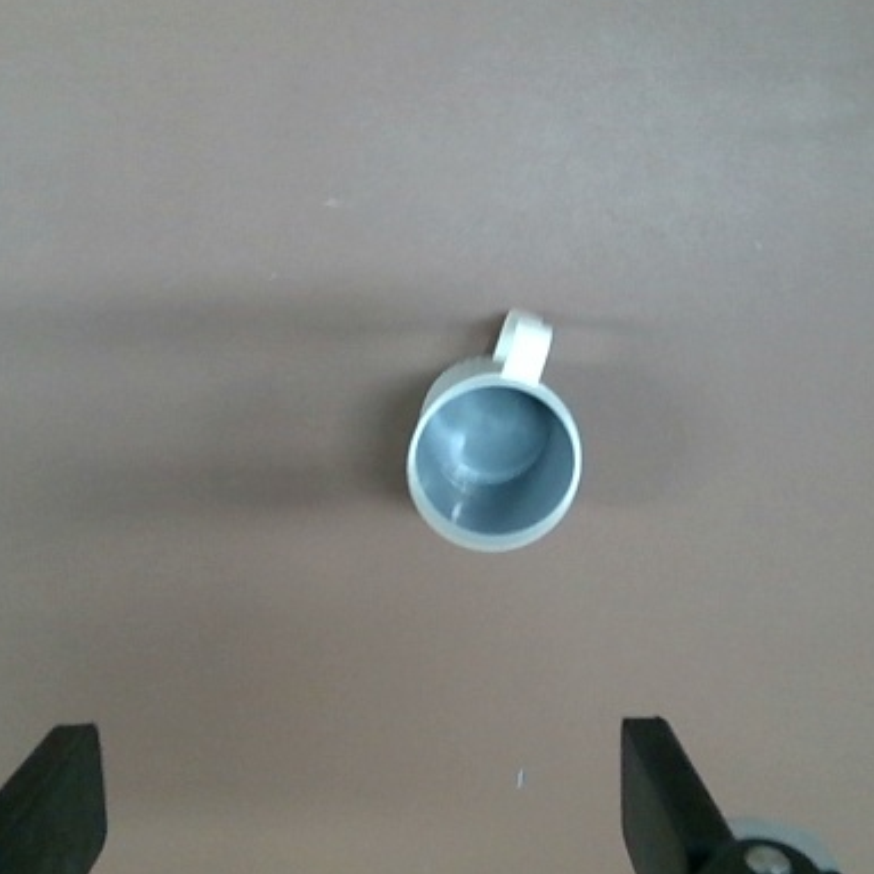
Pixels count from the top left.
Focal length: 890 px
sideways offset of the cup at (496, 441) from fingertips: 55mm right.
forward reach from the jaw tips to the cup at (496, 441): 341mm.
